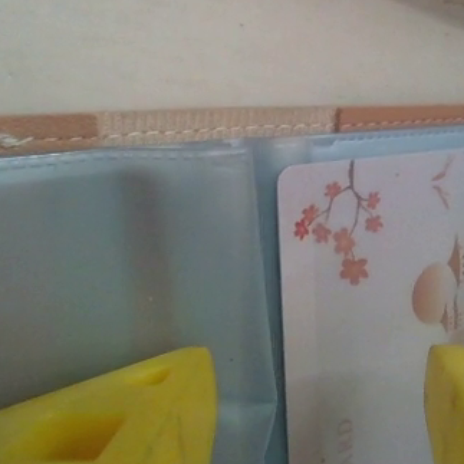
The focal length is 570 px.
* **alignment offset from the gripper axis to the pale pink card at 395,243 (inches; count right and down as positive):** [+0.7, -0.2]
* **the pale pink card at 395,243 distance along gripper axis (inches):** 1.2
